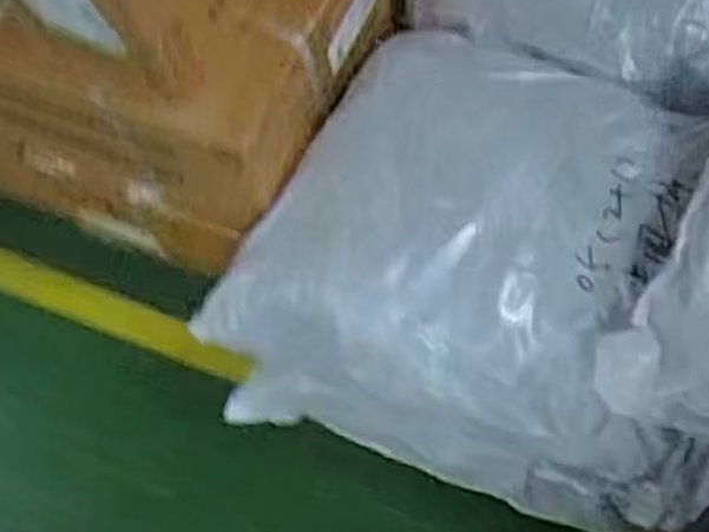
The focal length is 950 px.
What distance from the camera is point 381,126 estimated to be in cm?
89.9

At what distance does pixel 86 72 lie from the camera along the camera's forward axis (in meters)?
0.86

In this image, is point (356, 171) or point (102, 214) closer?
point (356, 171)

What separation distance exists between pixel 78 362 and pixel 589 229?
718 mm

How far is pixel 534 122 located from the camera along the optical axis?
35.51 inches

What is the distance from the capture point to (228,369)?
4.153ft

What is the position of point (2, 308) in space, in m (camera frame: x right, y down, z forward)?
(-0.455, 0.057, 1.319)

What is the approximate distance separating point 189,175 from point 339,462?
43.3cm

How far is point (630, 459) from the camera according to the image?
0.83 m

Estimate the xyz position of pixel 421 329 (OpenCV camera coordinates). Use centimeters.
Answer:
(6.0, 5.7, 84.3)

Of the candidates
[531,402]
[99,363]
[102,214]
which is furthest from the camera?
[99,363]

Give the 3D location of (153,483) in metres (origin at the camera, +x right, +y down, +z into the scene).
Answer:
(-0.242, 0.266, 1.201)

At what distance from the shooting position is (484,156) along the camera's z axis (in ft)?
2.89

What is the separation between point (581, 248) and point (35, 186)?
643 millimetres

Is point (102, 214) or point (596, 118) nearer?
point (596, 118)

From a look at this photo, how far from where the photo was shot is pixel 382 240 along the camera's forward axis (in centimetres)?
85.9

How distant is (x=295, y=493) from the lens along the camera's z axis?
1.17 meters

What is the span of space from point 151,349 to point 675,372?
76.1 cm

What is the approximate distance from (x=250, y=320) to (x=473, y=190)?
9.29 inches

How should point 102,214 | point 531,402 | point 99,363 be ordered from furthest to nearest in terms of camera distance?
point 99,363, point 102,214, point 531,402

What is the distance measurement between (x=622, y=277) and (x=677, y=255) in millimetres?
75

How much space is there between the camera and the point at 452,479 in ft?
3.26

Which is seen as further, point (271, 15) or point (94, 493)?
point (94, 493)
